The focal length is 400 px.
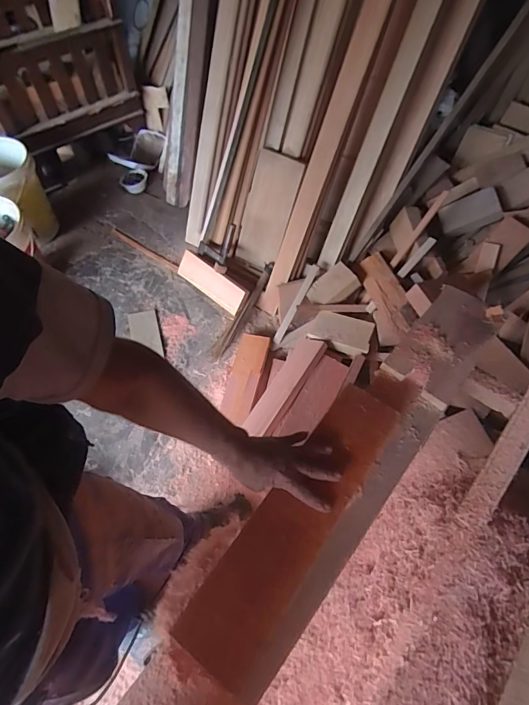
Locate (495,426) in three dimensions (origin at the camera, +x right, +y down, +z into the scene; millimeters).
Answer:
(669, 213, 1155)

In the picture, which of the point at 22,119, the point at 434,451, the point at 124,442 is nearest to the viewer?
the point at 434,451

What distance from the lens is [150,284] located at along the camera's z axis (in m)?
1.717

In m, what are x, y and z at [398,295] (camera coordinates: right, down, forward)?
(0.459, -0.195, 1.367)

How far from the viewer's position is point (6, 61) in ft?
5.263

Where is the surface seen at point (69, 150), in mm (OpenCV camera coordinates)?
(-971, -1006, 1986)

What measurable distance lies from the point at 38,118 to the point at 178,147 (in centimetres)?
60.9

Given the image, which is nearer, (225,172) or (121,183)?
(225,172)

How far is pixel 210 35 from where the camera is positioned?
1517 mm

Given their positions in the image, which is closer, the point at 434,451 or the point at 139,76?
the point at 434,451

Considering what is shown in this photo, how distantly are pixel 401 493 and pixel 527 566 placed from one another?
0.331 metres

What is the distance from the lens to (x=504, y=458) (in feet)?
2.738

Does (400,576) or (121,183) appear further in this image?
(121,183)

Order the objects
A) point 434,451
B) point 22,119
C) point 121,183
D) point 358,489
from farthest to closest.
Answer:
point 121,183 → point 22,119 → point 434,451 → point 358,489

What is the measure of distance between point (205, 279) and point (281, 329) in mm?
366

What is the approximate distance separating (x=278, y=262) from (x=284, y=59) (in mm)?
739

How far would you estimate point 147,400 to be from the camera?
1.436 feet

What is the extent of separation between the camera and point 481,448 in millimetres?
1155

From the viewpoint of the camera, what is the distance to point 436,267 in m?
1.486

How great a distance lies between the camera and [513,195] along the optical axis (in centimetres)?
149.6

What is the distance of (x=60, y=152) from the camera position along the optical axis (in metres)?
1.996

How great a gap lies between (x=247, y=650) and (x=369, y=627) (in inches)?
23.78

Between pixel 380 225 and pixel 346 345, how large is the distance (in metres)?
0.559
